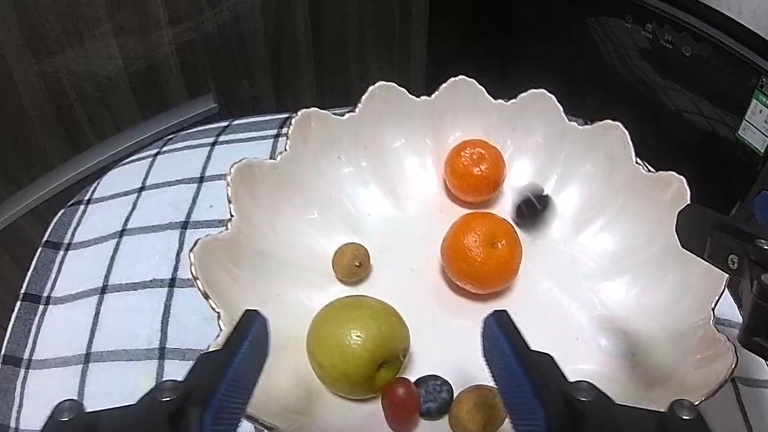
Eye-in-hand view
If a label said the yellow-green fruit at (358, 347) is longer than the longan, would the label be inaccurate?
no
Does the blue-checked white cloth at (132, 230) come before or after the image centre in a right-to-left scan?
after
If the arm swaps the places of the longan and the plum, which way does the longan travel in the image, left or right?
right
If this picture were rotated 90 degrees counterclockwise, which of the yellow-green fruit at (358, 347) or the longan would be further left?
the longan
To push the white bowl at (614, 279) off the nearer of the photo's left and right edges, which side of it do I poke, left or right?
left
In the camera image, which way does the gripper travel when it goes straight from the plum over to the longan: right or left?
left
